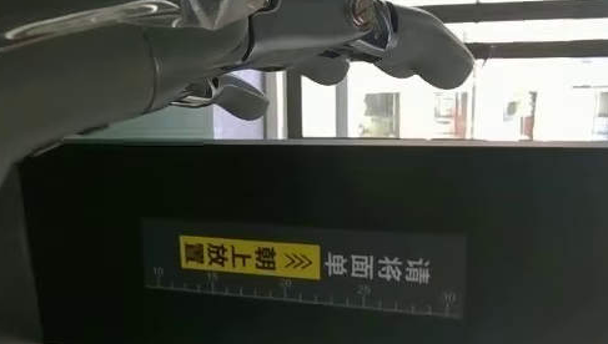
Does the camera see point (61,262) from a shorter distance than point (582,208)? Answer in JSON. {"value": false}
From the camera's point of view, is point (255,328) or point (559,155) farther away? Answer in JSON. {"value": "point (255,328)"}
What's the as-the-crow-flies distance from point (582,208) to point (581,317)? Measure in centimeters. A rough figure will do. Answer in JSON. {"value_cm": 5}
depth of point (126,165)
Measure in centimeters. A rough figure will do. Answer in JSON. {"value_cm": 27}
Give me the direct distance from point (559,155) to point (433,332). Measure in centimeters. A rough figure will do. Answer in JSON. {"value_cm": 9}
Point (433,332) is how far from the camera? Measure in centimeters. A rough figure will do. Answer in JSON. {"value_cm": 23}
